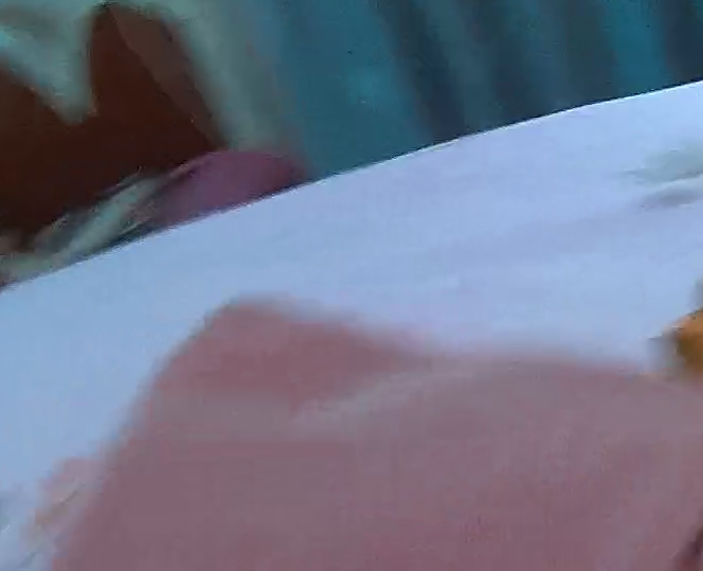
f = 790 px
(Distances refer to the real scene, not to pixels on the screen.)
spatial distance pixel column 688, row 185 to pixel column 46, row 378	427 mm
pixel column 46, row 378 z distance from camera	526 mm
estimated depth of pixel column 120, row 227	1553 mm
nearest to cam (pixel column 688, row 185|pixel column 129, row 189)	pixel column 688, row 185
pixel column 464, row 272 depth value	385 mm
